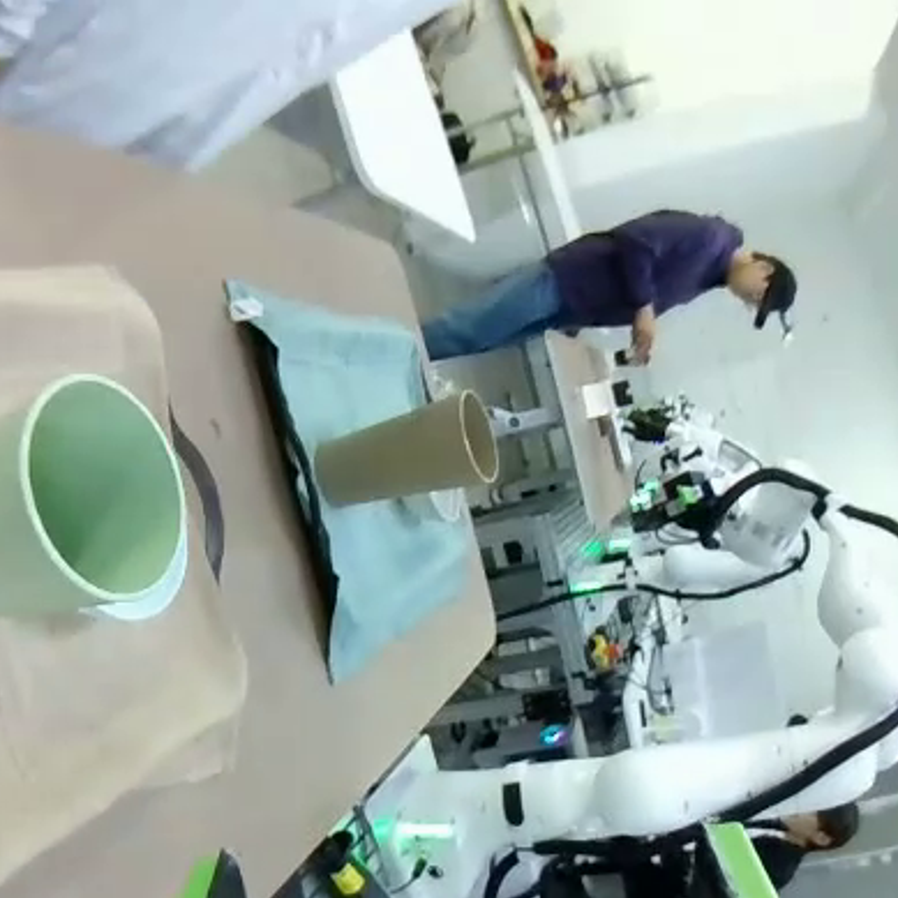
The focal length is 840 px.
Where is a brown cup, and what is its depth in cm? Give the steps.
Location: (439, 446)
Opposite edges: (398, 416), (411, 493)
Apparent size = √((411 - 398)² + (493 - 416)²) = 78 px
Real size ≈ 7.3 cm
Depth = focal length · real size / apparent size = 840 · 7.3 / 78 = 78.6 cm
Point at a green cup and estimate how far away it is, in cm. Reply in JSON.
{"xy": [70, 472], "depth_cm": 33.5}
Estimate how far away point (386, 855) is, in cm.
106.0
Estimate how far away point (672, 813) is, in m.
0.979
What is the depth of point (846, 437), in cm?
500.1
